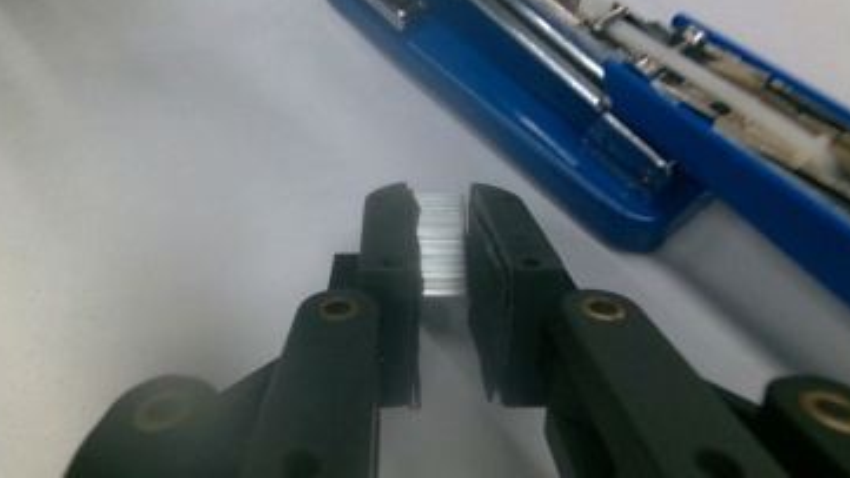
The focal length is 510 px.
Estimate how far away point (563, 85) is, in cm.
12.2
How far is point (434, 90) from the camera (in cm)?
14.4
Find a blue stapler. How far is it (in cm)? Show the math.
Pixel: (648, 118)
Edge pixels: (573, 211), (684, 17)
Apparent size = √((684 - 573)² + (211 - 17)²) = 224 px
Real size ≈ 4.9 cm
Distance = focal length · real size / apparent size = 510 · 4.9 / 224 = 11.2 cm
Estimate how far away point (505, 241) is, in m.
0.077
